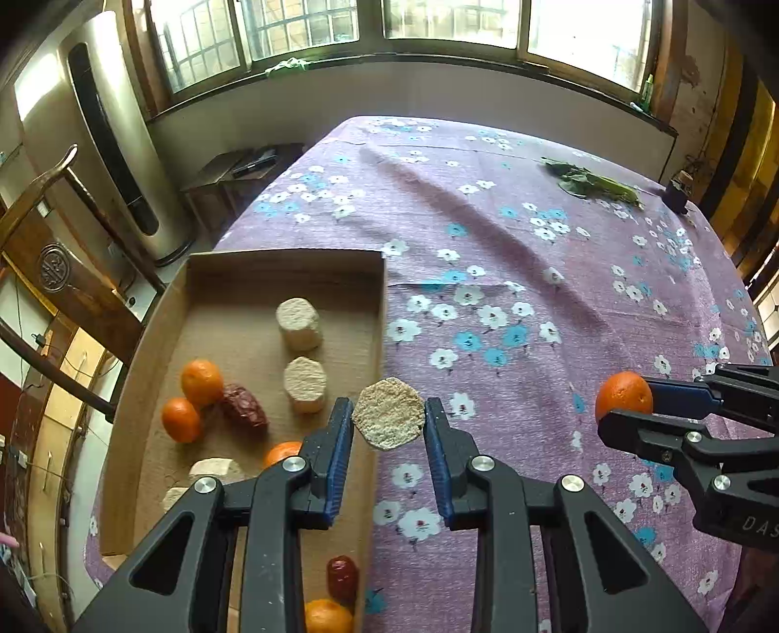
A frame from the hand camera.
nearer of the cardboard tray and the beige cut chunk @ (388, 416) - The beige cut chunk
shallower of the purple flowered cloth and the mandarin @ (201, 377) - The mandarin
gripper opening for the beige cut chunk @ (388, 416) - 1 inch
